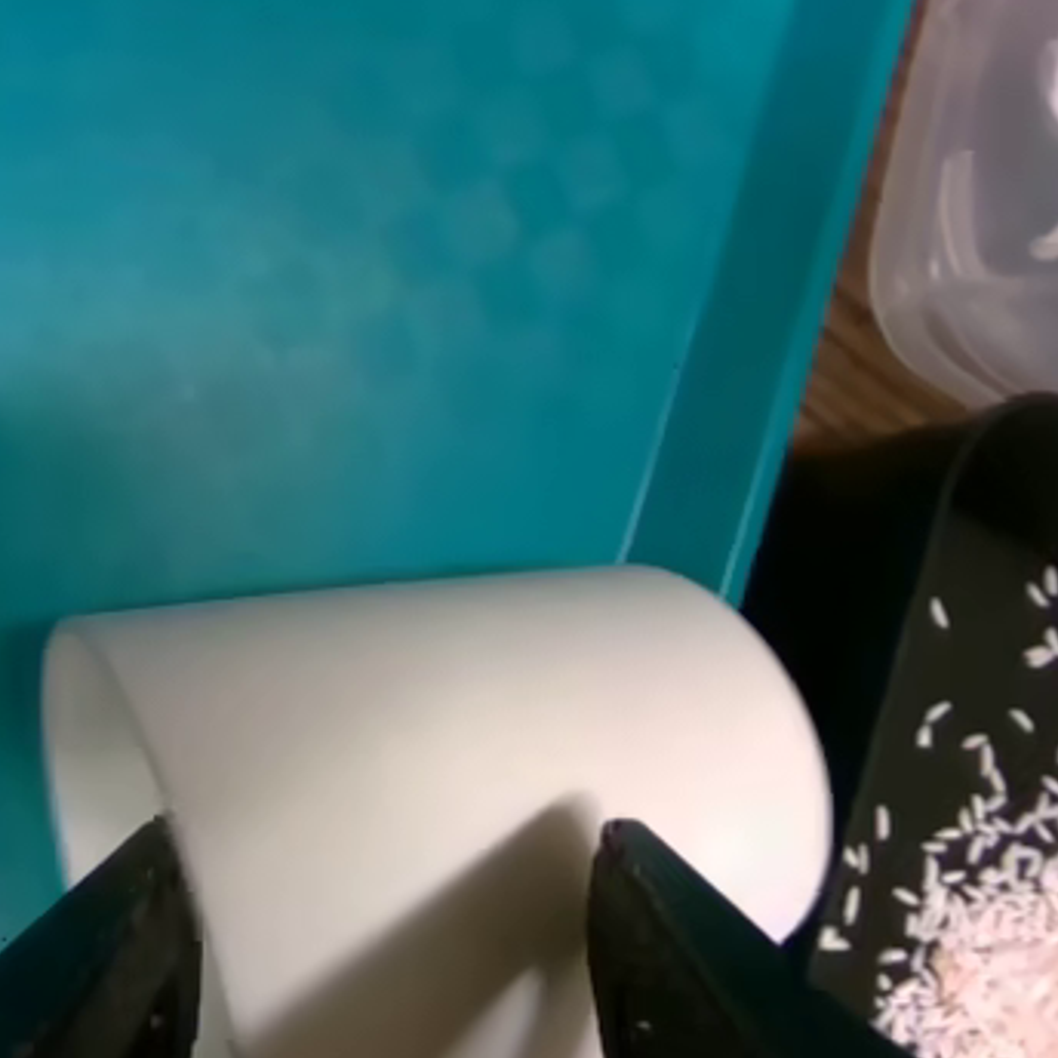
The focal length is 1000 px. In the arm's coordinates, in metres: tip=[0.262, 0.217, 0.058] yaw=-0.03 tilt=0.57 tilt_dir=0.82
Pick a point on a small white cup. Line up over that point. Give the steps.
Small white cup: pixel (435, 724)
Going straight down, the gripper lands at: (389, 873)
Offset right in the picture ≈ 0.006 m
Offset up in the picture ≈ 0.013 m
Picture right, in the arm's axes = (cos(yaw), sin(yaw)) = (cos(-0.03), sin(-0.03)) = (1.000, -0.030)
Picture up, in the arm's axes = (-sin(yaw), cos(yaw)) = (0.030, 1.000)
Move = offset right × picture right + offset up × picture up = 0.006 × (1.000, -0.030) + 0.013 × (0.030, 1.000) = (0.006, 0.013) m
Target = tip + move = (0.262, 0.217) + (0.006, 0.013) = (0.268, 0.230) m
Length of the move = √(0.006² + 0.013²) = 0.014 m
Lined up to begin with (within 0.02 m)? 0.014 < 0.02, so yes
